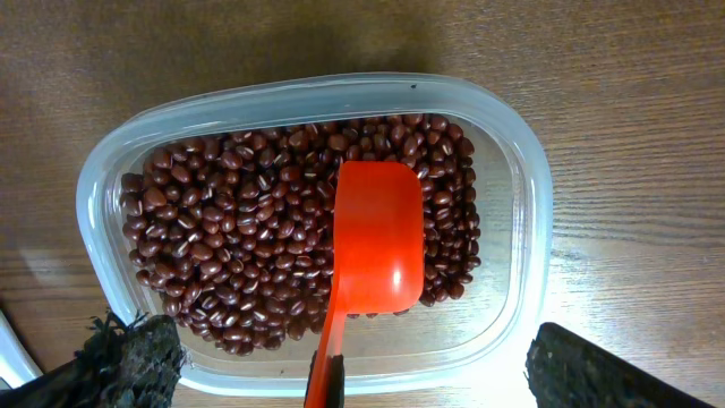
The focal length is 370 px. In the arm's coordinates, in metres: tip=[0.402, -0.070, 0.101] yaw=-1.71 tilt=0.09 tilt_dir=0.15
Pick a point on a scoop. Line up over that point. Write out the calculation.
Scoop: at (378, 198)
Where the gripper would land: (361, 276)
Error right in the image ≈ 0.005 m
Error up in the image ≈ 0.024 m
Image right, in the arm's axes = (cos(yaw), sin(yaw)) = (cos(-1.71), sin(-1.71)) = (-0.139, -0.990)
Image up, in the arm's axes = (-sin(yaw), cos(yaw)) = (0.990, -0.139)
Move = error right · image right + error up · image up = 0.005 · (-0.139, -0.990) + 0.024 · (0.990, -0.139) = (0.023, -0.008) m
Target = tip + move = (0.402, -0.070) + (0.023, -0.008) = (0.425, -0.078) m
Distance to move = √(0.023² + (-0.008)²) = 0.024 m
Lined up already (within 0.02 m)? 0.024 ≥ 0.02, so no
